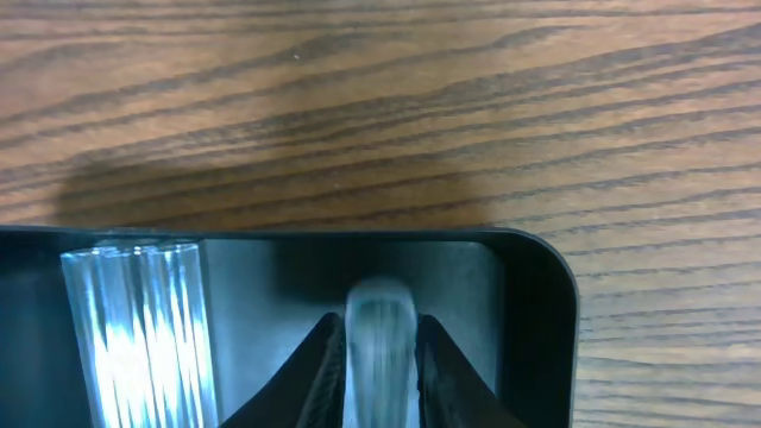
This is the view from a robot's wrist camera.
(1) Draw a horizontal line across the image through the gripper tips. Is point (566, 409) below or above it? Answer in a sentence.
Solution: Point (566, 409) appears below the gripper tips in the image.
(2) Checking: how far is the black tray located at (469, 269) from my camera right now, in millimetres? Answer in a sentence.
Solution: The camera is 150 mm from the black tray located at (469, 269).
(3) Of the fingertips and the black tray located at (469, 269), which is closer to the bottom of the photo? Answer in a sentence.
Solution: The fingertips are closer to the bottom edge than the black tray located at (469, 269).
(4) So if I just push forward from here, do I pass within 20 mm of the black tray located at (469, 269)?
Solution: No.
